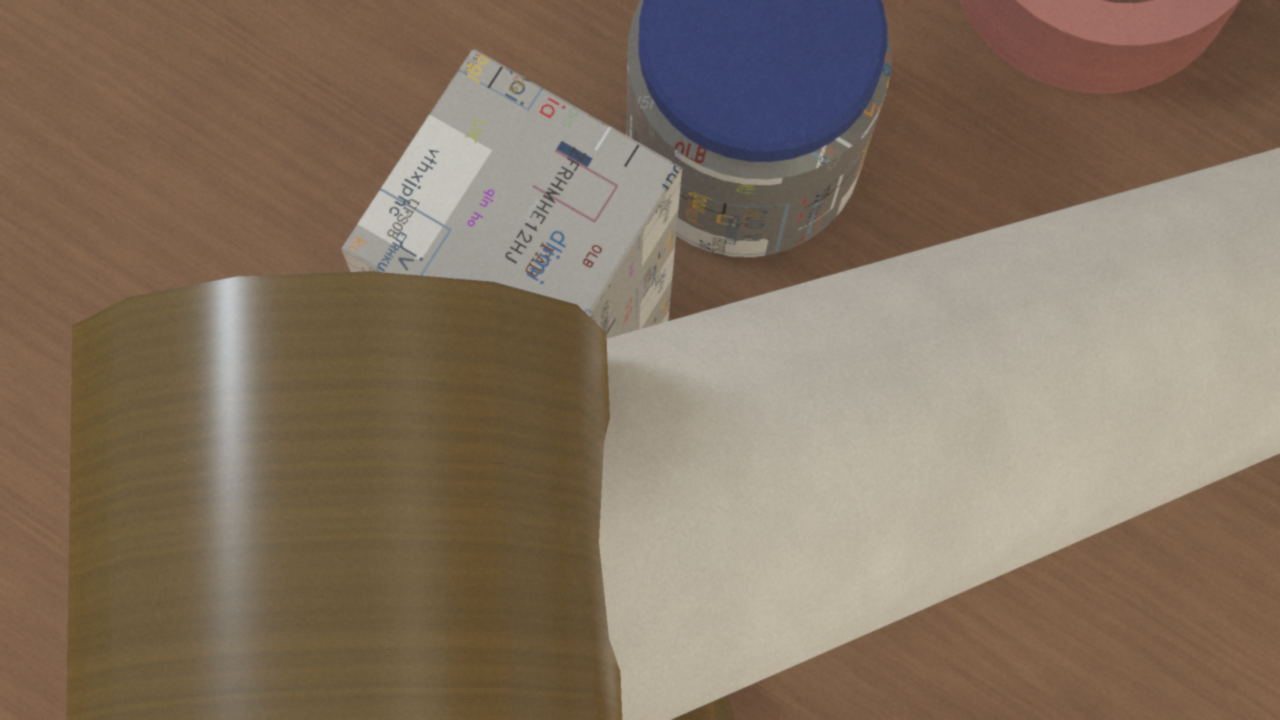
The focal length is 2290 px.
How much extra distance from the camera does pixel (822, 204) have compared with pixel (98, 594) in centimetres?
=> 40.2
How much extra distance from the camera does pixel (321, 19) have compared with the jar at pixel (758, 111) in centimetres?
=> 12.8
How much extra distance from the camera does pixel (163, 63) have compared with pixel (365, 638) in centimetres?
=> 47.8
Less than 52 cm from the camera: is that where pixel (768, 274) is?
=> No
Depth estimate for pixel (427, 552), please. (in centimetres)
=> 36.5
